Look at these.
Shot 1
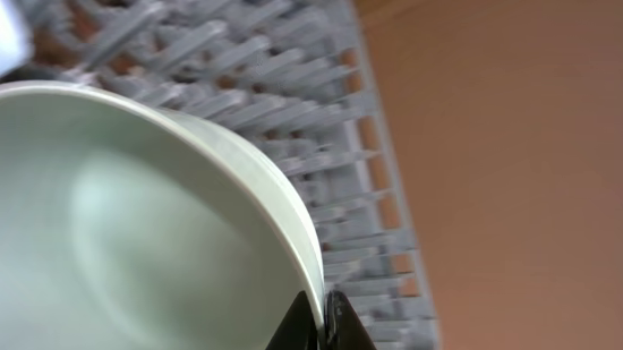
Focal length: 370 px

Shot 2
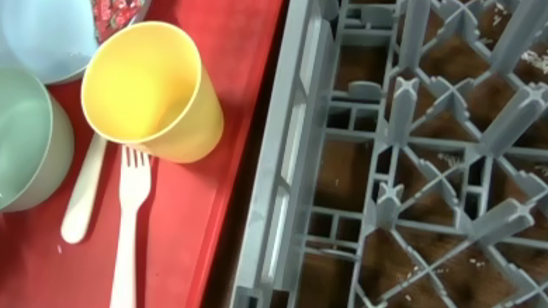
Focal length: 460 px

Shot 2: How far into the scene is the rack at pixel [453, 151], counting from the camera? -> ~0.290 m.
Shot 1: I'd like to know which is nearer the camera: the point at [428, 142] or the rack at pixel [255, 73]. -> The rack at pixel [255, 73].
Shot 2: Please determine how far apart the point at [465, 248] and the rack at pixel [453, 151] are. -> ~0.058 m.
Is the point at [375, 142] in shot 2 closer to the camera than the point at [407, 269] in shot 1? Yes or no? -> Yes.
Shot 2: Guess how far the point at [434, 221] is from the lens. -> ~0.283 m.
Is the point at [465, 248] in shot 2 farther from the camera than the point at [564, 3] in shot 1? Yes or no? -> No.
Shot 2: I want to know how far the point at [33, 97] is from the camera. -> ~0.360 m.
